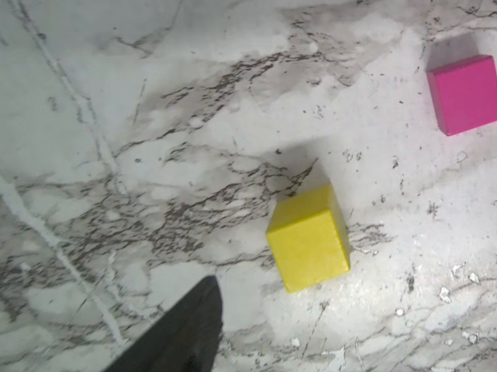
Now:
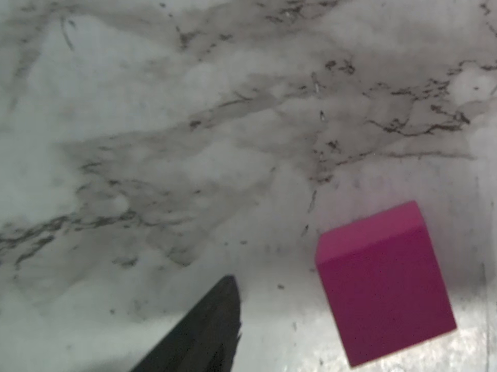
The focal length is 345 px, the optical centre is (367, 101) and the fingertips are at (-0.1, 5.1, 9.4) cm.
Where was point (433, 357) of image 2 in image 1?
[483, 147]
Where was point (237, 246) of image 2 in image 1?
[378, 76]
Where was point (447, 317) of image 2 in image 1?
out of view
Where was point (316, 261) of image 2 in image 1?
[426, 82]
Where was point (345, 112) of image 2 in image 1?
[445, 1]
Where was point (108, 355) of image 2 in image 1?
[300, 137]
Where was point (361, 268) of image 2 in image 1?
[457, 81]
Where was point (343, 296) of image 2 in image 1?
[444, 96]
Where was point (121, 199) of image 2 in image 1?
[313, 44]
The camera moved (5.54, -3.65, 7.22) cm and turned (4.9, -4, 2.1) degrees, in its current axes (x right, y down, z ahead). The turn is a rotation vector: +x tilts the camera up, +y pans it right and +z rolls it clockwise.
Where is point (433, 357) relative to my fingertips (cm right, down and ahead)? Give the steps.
In image 1: (483, 147)
Lens distortion: small
With the camera's turn undone = (483, 147) rotated by (-4.9, 4, -2.1) degrees = (515, 174)
Parallax in y = 174 - 357 = -183 px
Pixels from centre = 174 - 101 = 73 px
Depth = (focal length × move down - pixels from centre × move ahead) / parallax = (345 × (-3.65) - 73 × 7.22) / (-183) = (-1259.25 - 527.06) / (-183) = -1786.31 / (-183) = 9.8 cm
Right of the camera ≈ 1.8 cm
Down from the camera ≈ 6.8 cm
Offset = (right, down, depth) - fingertips = (1.8, 6.8, 9.8) - (-0.1, 5.1, 9.4) = (1.9, 1.7, 0.4) cm
Between the fingers? maybe
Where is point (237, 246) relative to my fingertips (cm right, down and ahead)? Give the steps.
In image 1: (378, 76)
Lens distortion: small
With the camera's turn undone = (378, 76) rotated by (-4.9, 4, -2.1) degrees = (402, 105)
Parallax in x = 402 - 237 = 165 px
Pixels from centre = 402 - 367 = 35 px
Depth = (focal length × move right - pixels from centre × move ahead) / parallax = (345 × 5.54 - 35 × 7.22) / 165 = (1911.3 - 252.7) / 165 = 1658.6 / 165 = 10.1 cm
Right of the camera ≈ -3.8 cm
Down from the camera ≈ 4.0 cm
Offset = (right, down, depth) - fingertips = (-3.8, 4.0, 10.1) - (-0.1, 5.1, 9.4) = (-3.7, -1.1, 0.7) cm
Between the fingers? maybe
